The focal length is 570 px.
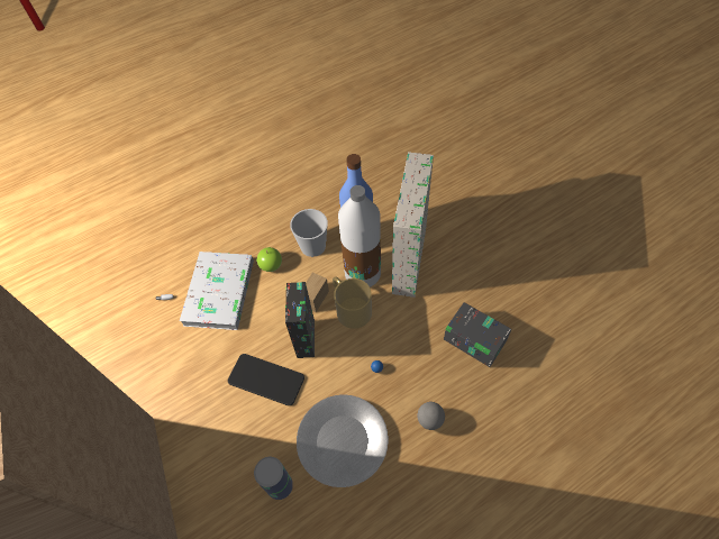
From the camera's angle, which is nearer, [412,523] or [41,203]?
[412,523]

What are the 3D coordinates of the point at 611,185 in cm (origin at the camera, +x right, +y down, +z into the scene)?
(66.5, -22.1, 149.9)

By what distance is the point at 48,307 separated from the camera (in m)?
1.370

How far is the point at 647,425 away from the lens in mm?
1168

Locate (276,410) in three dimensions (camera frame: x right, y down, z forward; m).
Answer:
(-0.176, 0.301, 1.214)

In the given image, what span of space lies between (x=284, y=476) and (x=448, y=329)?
456 mm

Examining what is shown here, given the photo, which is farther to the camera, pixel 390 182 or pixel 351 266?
pixel 390 182

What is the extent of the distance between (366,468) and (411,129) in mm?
954

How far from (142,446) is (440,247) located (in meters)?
0.804

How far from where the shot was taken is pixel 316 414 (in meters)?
1.192

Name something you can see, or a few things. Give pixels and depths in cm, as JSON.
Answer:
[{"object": "cup", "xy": [310, 228], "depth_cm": 142.2}, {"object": "block", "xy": [317, 290], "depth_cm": 129.7}, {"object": "box", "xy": [300, 319], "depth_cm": 112.3}]

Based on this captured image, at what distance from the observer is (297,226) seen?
54.63 inches

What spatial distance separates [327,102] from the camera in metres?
1.706

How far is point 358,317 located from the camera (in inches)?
49.76

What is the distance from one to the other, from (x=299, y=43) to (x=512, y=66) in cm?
68.8

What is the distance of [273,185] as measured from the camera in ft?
5.063

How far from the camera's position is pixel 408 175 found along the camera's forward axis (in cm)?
118.5

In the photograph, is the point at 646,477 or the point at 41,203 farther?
the point at 41,203
